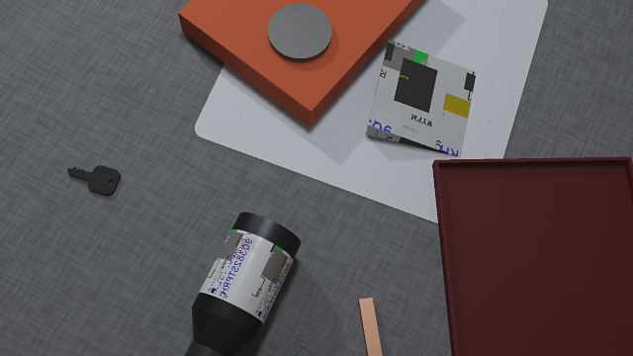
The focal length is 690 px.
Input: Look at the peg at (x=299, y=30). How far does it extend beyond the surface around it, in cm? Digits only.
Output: 0.7
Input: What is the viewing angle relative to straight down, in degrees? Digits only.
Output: 21
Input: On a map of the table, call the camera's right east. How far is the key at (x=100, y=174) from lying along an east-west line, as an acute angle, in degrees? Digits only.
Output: 17
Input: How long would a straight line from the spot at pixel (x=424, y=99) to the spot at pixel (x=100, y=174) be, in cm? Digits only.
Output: 28.0
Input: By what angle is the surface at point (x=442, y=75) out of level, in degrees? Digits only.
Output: 13
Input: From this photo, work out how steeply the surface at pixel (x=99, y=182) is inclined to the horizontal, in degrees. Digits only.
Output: 0
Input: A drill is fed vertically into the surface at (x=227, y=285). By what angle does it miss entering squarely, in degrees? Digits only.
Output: 13
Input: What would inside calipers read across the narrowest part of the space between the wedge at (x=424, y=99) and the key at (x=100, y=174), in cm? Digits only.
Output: 20.8
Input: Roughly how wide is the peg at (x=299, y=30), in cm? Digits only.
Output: 5.4
